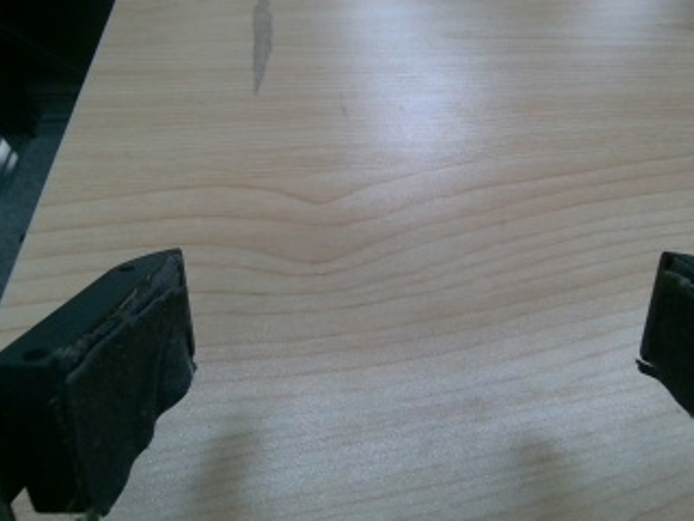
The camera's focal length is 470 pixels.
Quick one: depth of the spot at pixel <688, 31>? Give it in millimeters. 234 mm
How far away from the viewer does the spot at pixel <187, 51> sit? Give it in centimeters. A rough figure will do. 22 cm
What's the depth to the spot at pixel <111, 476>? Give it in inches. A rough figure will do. 3 in
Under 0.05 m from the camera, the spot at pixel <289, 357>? no
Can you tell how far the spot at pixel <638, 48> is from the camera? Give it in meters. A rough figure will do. 0.22 m
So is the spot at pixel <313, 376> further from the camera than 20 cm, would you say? no
